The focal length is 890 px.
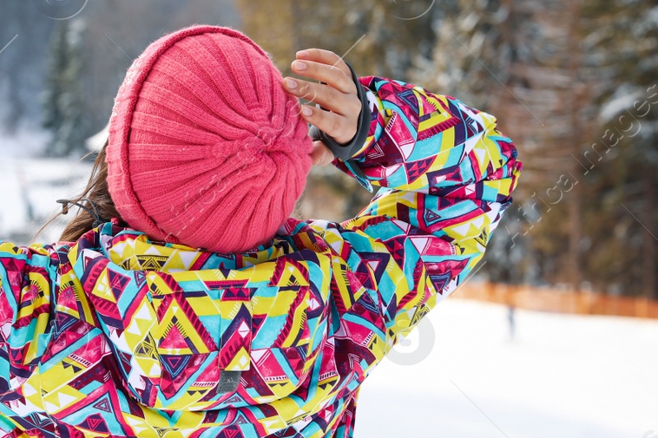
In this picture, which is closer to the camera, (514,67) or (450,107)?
(450,107)

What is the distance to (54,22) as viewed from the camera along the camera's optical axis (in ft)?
103

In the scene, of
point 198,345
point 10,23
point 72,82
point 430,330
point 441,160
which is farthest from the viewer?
point 10,23

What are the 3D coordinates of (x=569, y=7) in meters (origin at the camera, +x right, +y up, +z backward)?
(6.85, 6.11, -26.19)

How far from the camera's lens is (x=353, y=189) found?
23748 millimetres

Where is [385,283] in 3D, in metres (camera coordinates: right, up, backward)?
(0.09, -0.11, -1.55)

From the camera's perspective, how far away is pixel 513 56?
91.4ft

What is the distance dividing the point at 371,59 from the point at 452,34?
93.4 inches

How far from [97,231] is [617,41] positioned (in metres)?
26.9

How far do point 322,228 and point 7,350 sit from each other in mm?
577

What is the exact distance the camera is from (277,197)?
1371 millimetres

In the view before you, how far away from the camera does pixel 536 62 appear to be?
92.2 feet

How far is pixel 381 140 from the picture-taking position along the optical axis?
1.58m

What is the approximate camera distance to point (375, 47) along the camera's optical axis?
25.6 m

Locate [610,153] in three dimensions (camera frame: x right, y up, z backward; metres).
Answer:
(8.13, 1.93, -26.92)

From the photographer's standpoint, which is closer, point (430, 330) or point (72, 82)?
point (430, 330)

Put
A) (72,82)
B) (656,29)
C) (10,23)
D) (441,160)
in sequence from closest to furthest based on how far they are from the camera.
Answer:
1. (441,160)
2. (72,82)
3. (656,29)
4. (10,23)

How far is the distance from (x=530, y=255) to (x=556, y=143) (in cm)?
632

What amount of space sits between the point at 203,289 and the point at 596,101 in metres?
26.9

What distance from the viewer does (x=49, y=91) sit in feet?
77.6

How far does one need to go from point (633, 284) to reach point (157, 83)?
30713mm

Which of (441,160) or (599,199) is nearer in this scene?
(441,160)

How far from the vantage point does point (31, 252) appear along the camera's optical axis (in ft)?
4.42
